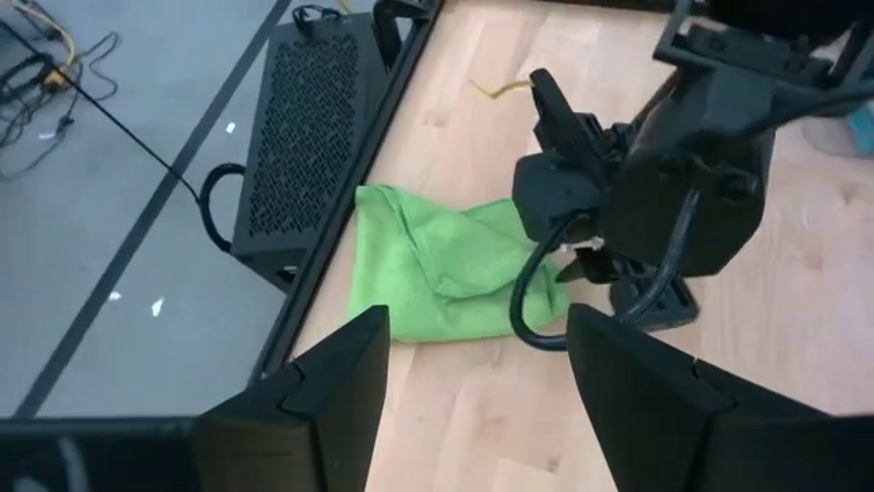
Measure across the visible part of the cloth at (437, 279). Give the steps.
True size ≈ 12.6 cm
Opposite edges: (431, 340), (446, 208)
Apparent size = sqrt((446 - 431)^2 + (340 - 208)^2) = 133 px
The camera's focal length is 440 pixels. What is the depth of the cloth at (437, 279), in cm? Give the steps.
Depth = focal length * true size / apparent size = 440 * 12.6 / 133 = 41.7 cm
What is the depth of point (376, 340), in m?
0.088
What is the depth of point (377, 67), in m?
0.924
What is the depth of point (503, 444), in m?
0.362
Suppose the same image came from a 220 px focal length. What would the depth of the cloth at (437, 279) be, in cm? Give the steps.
Depth = focal length * true size / apparent size = 220 * 12.6 / 133 = 20.8 cm
